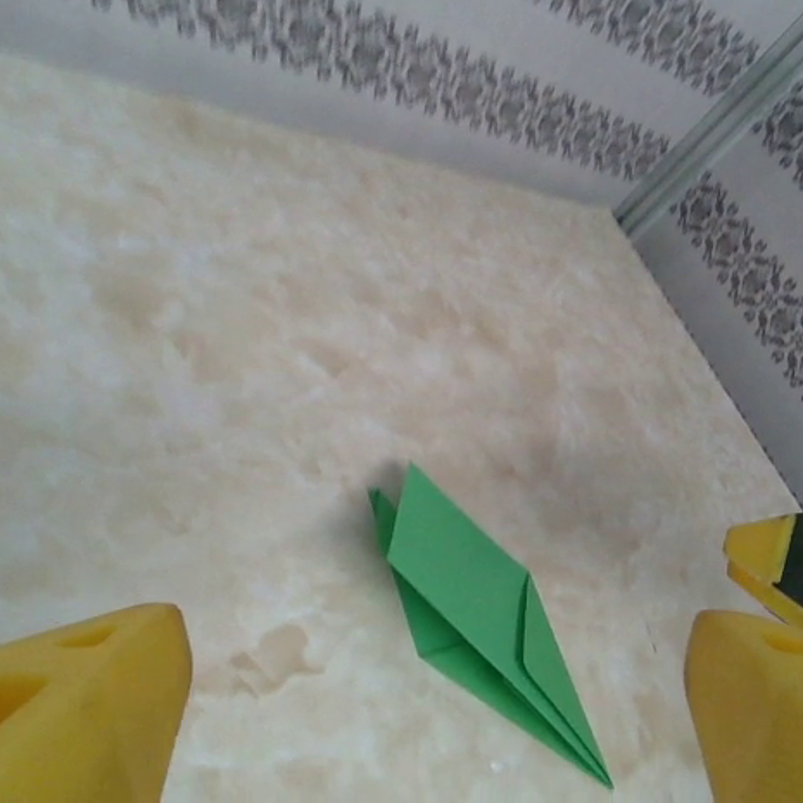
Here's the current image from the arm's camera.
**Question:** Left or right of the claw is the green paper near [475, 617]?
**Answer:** right

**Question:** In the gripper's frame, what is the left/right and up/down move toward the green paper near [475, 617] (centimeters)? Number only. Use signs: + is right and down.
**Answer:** [2.1, 19.3]

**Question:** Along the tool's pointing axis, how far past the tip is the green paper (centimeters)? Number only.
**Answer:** 20.3

